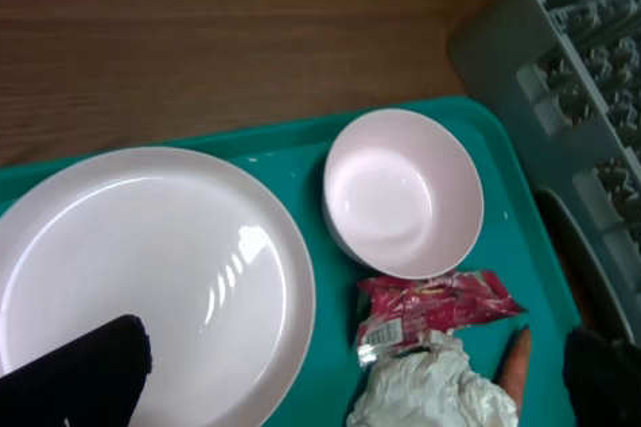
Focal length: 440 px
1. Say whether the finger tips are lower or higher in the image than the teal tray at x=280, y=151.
lower
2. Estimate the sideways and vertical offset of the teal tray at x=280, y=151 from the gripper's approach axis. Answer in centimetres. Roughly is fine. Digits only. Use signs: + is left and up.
[6, -5]
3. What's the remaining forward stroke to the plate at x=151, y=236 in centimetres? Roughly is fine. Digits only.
16
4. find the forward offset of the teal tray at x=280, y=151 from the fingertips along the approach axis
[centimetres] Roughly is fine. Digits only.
23
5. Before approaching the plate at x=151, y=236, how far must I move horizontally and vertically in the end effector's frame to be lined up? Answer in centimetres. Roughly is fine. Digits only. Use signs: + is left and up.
[13, -8]
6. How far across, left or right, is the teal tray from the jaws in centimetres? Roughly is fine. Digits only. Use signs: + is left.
6
